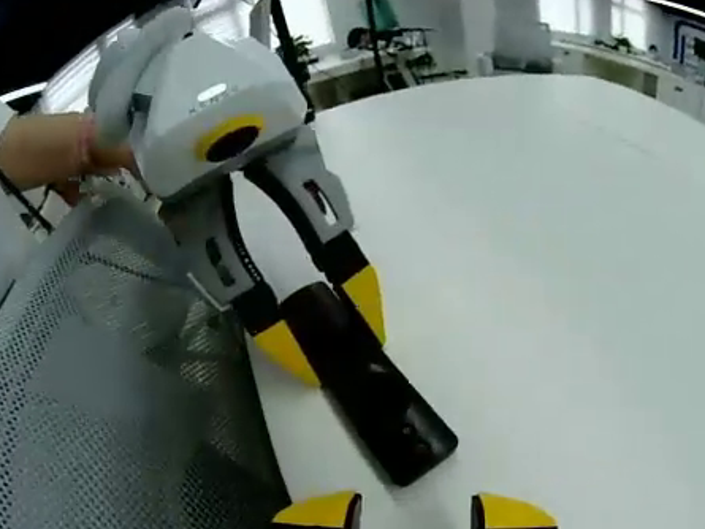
- Note to self: check how much farther the spot at pixel (x=593, y=181) is from the camera than the remote control seen at (x=377, y=395).
A) 5.1 inches
B) 10.9 inches
C) 49.9 inches
D) 23.3 inches
- A) 5.1 inches
- Now find how far the spot at pixel (x=238, y=162) is from the remote control seen at (x=377, y=395).
A) 5.3 inches
B) 2.6 inches
C) 1.3 inches
D) 10.8 inches
- A) 5.3 inches
- Depth reading at the spot at pixel (x=401, y=151)?
A) 7.8 inches
B) 16.7 inches
- B) 16.7 inches
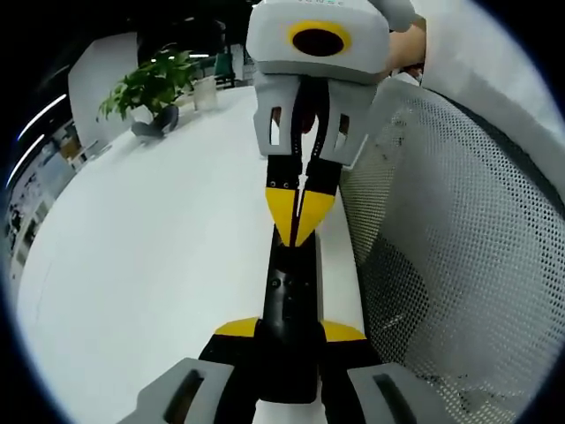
- Note to self: check how much farther the spot at pixel (x=136, y=173) is from the camera than the long black remote control seen at (x=290, y=305).
A) 3.6 inches
B) 6.6 inches
C) 2.0 inches
- B) 6.6 inches
- Now find how far the spot at pixel (x=221, y=269) is from the long black remote control seen at (x=290, y=305).
A) 2.9 inches
B) 4.8 inches
C) 7.9 inches
D) 1.8 inches
- A) 2.9 inches
- Depth reading at the spot at pixel (x=173, y=342)?
A) 4.3 inches
B) 2.2 inches
- A) 4.3 inches
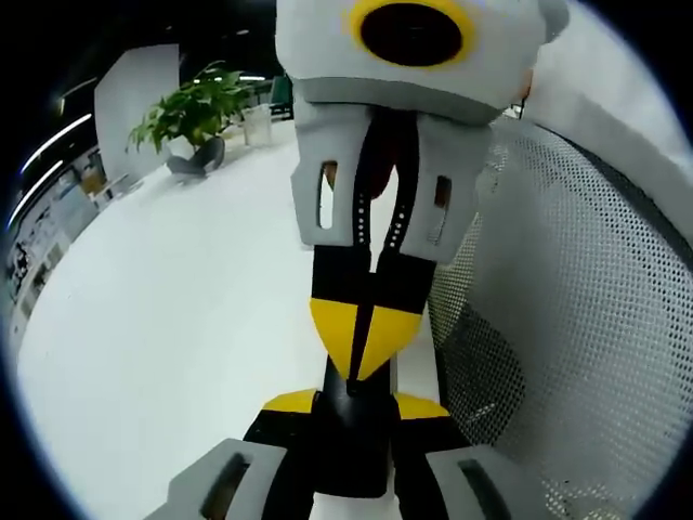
- Note to self: check how much farther the spot at pixel (x=261, y=198) is from the camera than the spot at pixel (x=243, y=290).
A) 5.1 inches
B) 3.2 inches
C) 1.3 inches
D) 2.1 inches
- A) 5.1 inches
- Now find how far the spot at pixel (x=184, y=280) is from the spot at pixel (x=213, y=384).
A) 10.9 inches
B) 5.1 inches
C) 23.0 inches
D) 2.4 inches
- B) 5.1 inches
- Depth reading at the spot at pixel (x=417, y=417)?
A) 6.0 inches
B) 3.1 inches
- B) 3.1 inches
